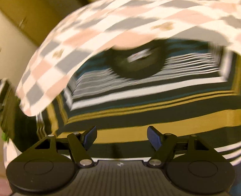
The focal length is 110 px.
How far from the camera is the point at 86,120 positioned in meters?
0.24

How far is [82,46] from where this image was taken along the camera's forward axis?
1.378 feet

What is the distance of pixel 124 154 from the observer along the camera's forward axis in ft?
0.60

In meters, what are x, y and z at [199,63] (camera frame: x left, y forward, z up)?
(-0.173, 0.206, 0.078)

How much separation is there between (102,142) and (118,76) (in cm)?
15.2

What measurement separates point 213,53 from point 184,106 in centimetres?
16.8

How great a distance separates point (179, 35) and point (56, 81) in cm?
44.3

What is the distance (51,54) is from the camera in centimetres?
49.6

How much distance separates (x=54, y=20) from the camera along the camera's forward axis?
1.60m

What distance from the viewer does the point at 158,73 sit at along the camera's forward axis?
235 mm

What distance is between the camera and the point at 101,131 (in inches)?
8.62

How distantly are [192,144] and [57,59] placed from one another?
22.12 inches

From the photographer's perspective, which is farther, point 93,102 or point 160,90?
point 93,102

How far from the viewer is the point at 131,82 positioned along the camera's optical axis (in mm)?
252

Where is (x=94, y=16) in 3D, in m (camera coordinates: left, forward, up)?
(0.156, 0.554, 0.484)

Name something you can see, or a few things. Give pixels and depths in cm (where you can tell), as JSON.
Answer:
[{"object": "wall", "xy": [8, 43]}, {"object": "striped sweater", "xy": [153, 102], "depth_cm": 20.9}]

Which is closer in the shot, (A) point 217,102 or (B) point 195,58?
(A) point 217,102
